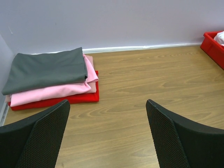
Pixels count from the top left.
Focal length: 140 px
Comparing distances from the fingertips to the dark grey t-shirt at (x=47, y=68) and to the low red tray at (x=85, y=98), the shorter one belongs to the low red tray.
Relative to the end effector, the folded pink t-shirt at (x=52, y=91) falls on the left.
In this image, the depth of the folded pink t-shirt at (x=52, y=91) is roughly 40.7 centimetres.
